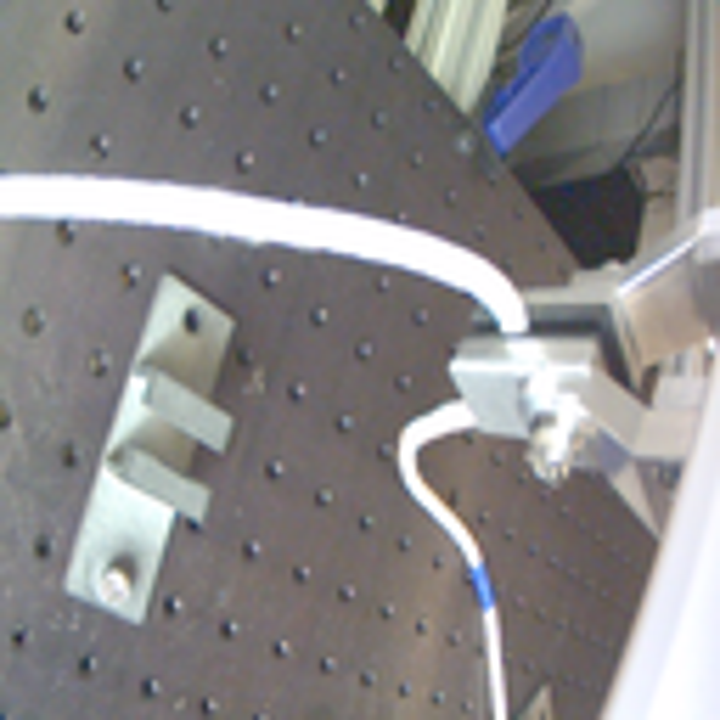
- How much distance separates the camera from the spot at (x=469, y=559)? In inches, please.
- 11.2 inches
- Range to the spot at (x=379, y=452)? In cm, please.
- 26.2 centimetres
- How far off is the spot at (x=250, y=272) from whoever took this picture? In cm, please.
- 21.9 centimetres
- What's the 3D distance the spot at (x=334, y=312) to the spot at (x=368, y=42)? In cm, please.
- 9.3 centimetres
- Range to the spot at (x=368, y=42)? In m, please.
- 0.252 metres
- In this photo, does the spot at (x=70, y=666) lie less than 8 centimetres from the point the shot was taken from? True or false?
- false
